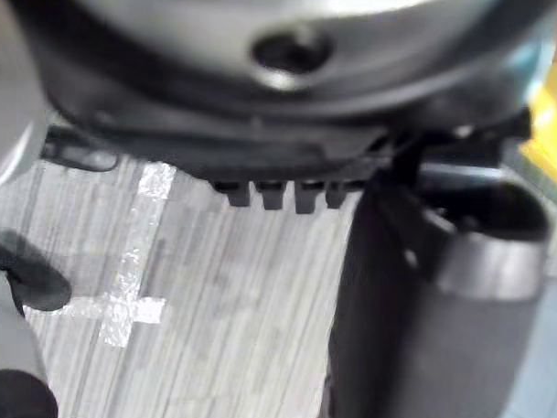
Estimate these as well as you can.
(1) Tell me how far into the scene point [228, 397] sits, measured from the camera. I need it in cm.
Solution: ~75 cm.
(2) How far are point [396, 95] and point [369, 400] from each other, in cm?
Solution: ~6 cm.
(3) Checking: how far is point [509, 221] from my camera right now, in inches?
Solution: ~2 in.
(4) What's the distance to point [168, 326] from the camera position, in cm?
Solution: ~65 cm.
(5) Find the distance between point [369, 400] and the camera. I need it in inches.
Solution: ~2 in.
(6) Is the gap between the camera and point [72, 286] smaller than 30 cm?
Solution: No.
